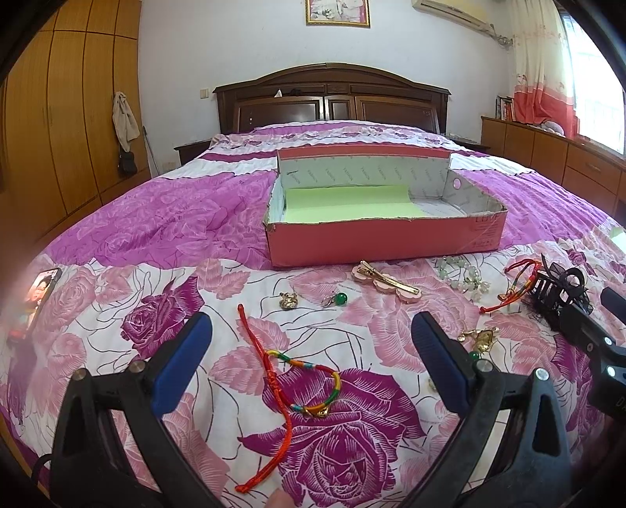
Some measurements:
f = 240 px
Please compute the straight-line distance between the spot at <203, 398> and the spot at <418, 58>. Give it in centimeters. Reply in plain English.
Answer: The distance from the spot at <203, 398> to the spot at <418, 58> is 248.2 centimetres.
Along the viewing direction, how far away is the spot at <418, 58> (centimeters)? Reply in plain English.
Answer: In camera coordinates, the spot at <418, 58> has a depth of 147.1 centimetres.
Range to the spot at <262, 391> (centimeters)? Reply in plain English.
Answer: Along the camera's viewing axis, the spot at <262, 391> is 12.1 centimetres out.
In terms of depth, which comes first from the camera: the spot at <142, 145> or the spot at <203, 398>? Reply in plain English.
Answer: In this photo, of the spot at <142, 145> and the spot at <203, 398>, the one closer to the camera is the spot at <203, 398>.
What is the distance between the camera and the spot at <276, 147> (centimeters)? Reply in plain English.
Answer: The spot at <276, 147> has a depth from the camera of 102.9 centimetres.
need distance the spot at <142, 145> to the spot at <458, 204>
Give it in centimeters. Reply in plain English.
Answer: Measured in 3D, the distance from the spot at <142, 145> to the spot at <458, 204> is 254.7 centimetres.
